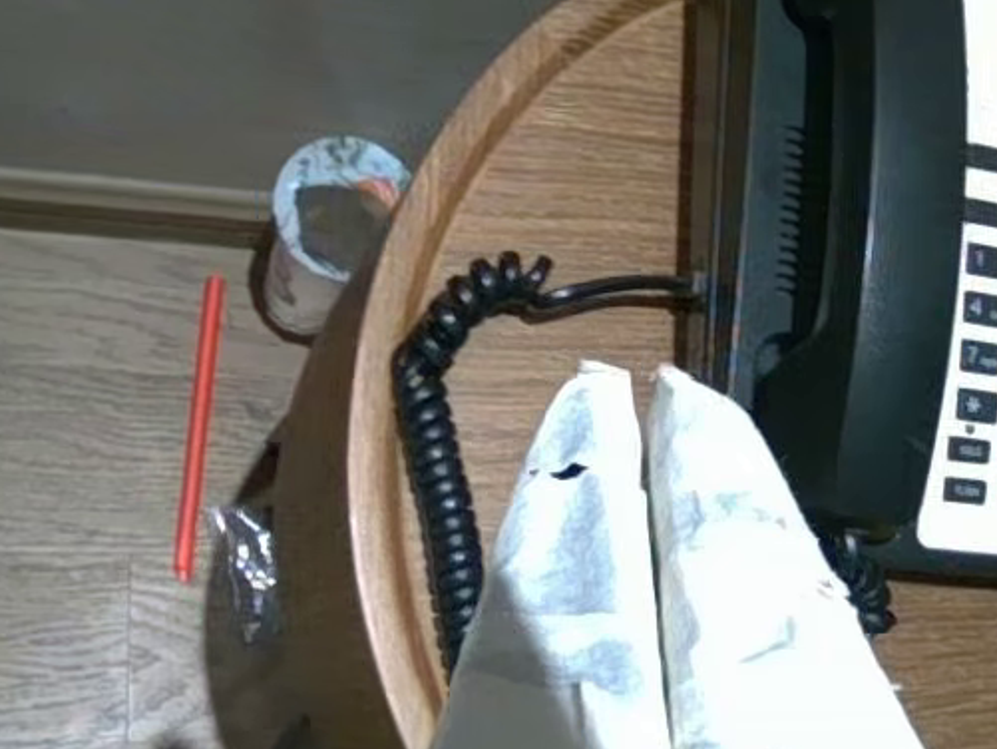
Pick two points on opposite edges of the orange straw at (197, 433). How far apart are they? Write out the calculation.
Physical size: about 23.5 cm
Edges: (181, 580), (215, 275)
Size in pixels = sqrt((215 - 181)^2 + (580 - 275)^2) = 307 px
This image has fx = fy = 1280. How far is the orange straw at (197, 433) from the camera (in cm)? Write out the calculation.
Distance = focal length * physical size / size in pixels = 1280 * 23.5 / 307 = 98.0 cm
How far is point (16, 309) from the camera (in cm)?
93.2
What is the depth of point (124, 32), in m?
0.69
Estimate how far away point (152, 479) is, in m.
0.94
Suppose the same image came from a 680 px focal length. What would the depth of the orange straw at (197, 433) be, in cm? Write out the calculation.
Distance = focal length * physical size / size in pixels = 680 * 23.5 / 307 = 52.1 cm
